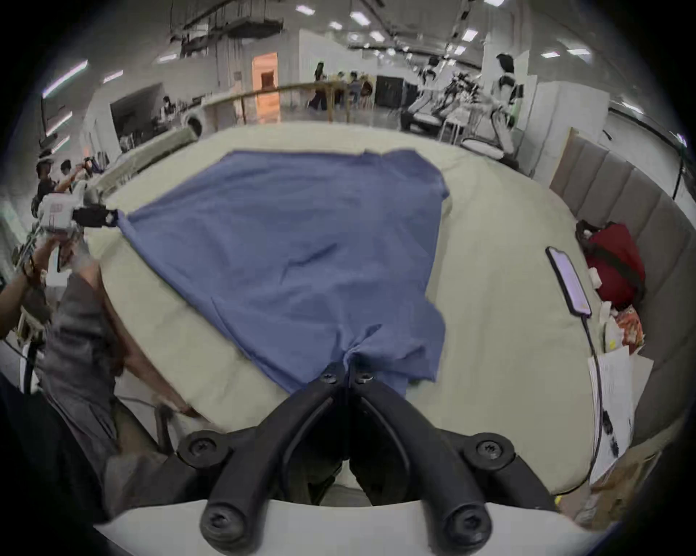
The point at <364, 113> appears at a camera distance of 433.2cm.
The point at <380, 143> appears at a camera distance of 60.5cm.
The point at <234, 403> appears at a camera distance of 13.2cm.
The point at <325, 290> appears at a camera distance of 18.7cm.
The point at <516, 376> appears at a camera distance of 14.9cm.
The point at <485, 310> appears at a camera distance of 20.0cm.
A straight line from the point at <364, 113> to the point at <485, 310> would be 607.3cm long.
